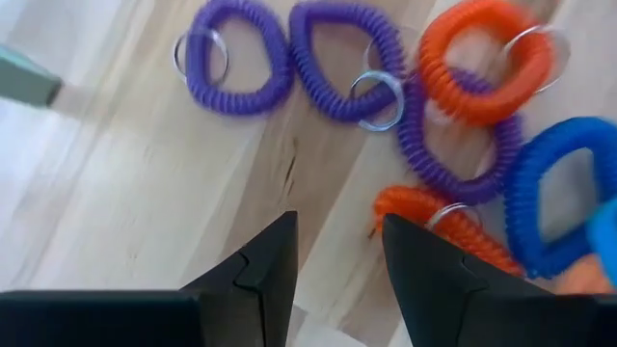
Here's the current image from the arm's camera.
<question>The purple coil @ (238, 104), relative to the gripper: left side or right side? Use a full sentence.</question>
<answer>To grasp the purple coil @ (238, 104), the jaws have to slide left.</answer>
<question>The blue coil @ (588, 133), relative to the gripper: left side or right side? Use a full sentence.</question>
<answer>To grasp the blue coil @ (588, 133), the jaws have to slide right.</answer>
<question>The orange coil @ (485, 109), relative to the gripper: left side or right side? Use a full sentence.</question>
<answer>To grasp the orange coil @ (485, 109), the jaws have to slide right.</answer>
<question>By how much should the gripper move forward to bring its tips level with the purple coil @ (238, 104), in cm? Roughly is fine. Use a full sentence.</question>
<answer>The approach depth from the fingertips to the purple coil @ (238, 104) is about 3 cm.</answer>
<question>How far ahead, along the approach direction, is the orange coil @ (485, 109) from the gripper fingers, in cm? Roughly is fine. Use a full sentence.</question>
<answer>Moving straight along its axis, the tool tip reaches the level of the orange coil @ (485, 109) after 1 cm.</answer>
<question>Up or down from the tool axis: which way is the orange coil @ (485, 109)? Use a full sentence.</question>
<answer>For pointing at the orange coil @ (485, 109), the required vertical shift in the end effector's frame is up.</answer>
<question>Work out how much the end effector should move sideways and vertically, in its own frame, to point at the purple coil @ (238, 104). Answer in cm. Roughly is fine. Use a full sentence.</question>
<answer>To line the gripper up with the purple coil @ (238, 104) in its own frame, it should move 4 cm left and 4 cm up.</answer>
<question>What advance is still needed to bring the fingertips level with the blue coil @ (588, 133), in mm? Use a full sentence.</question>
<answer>Looking down the gripper's axis, the fingertips are behind the blue coil @ (588, 133) by 7 mm.</answer>
